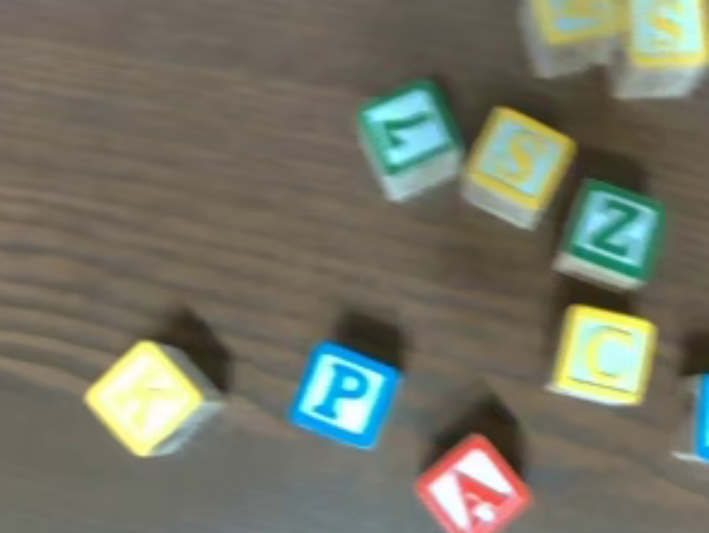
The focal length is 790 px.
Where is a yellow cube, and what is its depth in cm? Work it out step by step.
Position in the image: (604, 372)
Edge pixels: (560, 346), (649, 367)
Span in pixels = sqrt((649 - 560)^2 + (367 - 346)^2) = 91 px
Physical span: about 3.2 cm
Distance from the camera = focal length * physical span / span in pixels = 790 * 3.2 / 91 = 27.8 cm
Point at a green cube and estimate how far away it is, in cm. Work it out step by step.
Position in the image: (613, 239)
Edge pixels: (599, 282), (629, 190)
Span in pixels = sqrt((629 - 599)^2 + (282 - 190)^2) = 97 px
Physical span: about 3.4 cm
Distance from the camera = focal length * physical span / span in pixels = 790 * 3.4 / 97 = 27.7 cm
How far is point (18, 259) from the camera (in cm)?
31.3
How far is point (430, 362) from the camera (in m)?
0.306
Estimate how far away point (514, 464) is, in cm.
30.2
